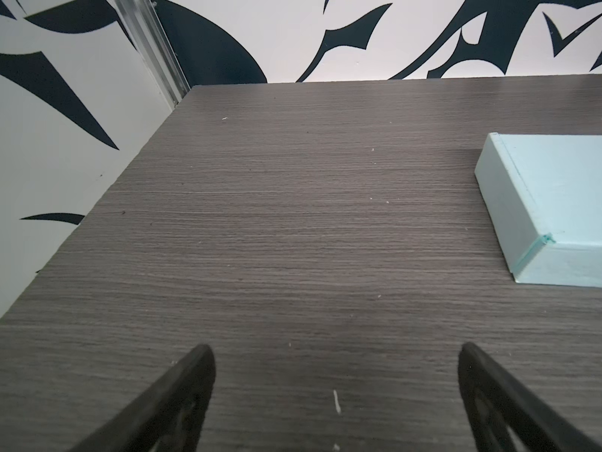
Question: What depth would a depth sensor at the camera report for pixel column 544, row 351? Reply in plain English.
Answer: The depth is 135 mm.

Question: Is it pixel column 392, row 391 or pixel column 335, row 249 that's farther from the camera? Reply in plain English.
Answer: My answer is pixel column 335, row 249.

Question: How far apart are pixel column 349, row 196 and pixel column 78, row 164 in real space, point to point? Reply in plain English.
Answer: The distance is about 330 mm.

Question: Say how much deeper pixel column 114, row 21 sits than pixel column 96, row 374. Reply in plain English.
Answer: My estimate is 193 mm.

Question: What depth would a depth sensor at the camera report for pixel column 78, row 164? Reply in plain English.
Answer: It's about 336 mm away.

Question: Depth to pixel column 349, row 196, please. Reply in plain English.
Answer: Maybe 233 mm.

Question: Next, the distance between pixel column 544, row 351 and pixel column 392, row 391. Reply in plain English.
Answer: Roughly 93 mm in a straight line.

